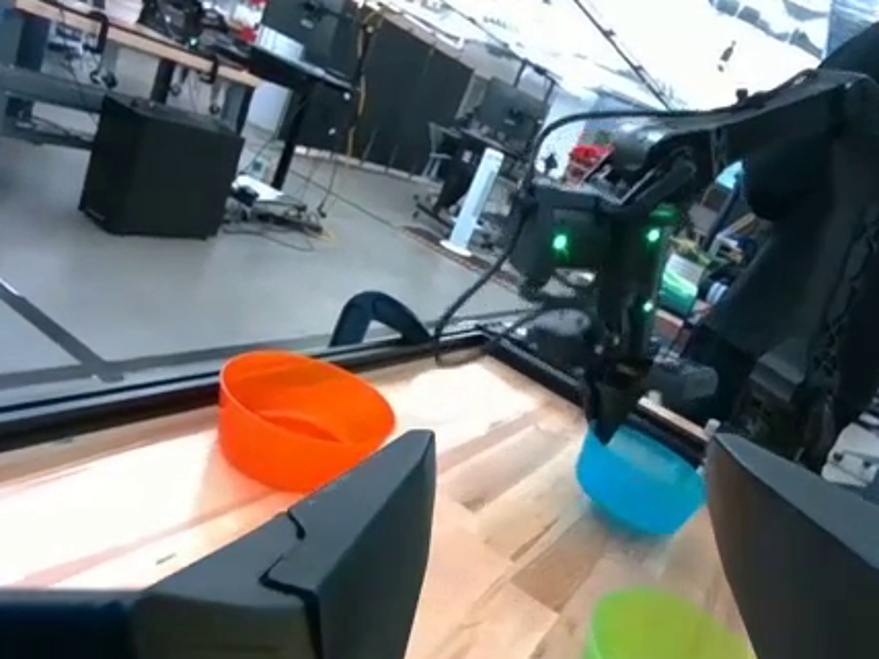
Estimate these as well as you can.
Prompt: Looking at this photo, what's the depth of the blue bowl at (x=637, y=479)? Roughly is fine.
Response: About 542 mm

Prompt: how far is the blue bowl at (x=637, y=479) off the gripper centerline, left or right? Roughly is fine.
Response: 83 mm right

Prompt: How far should the fingers shift up or down, in the wrist frame, to be in line with the blue bowl at (x=637, y=479)? Roughly is fine.
Response: 228 mm down

